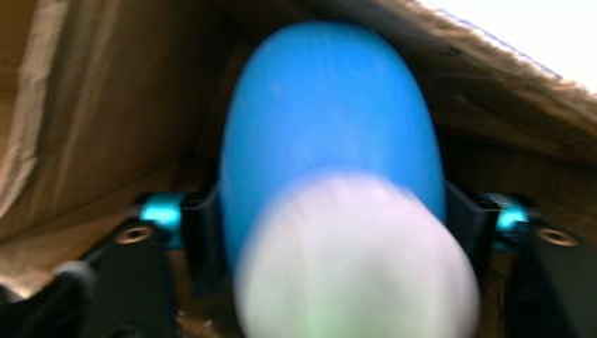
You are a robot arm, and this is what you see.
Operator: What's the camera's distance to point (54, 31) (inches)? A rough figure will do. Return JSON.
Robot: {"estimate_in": 3}
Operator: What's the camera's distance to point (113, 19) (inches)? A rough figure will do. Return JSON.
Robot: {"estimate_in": 3}
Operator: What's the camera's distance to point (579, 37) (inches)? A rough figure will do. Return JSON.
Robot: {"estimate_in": 8}
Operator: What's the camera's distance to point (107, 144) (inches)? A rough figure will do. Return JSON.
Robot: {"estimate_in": 4}
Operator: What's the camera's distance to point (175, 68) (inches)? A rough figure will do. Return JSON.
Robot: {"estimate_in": 5}
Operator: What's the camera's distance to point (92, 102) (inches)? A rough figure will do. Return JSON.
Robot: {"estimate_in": 3}
